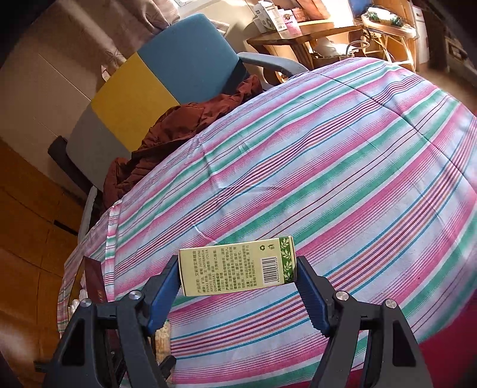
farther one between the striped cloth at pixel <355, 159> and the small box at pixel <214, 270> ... The striped cloth.
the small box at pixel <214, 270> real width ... 3 cm.
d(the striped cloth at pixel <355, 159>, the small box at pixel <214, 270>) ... 21 cm.
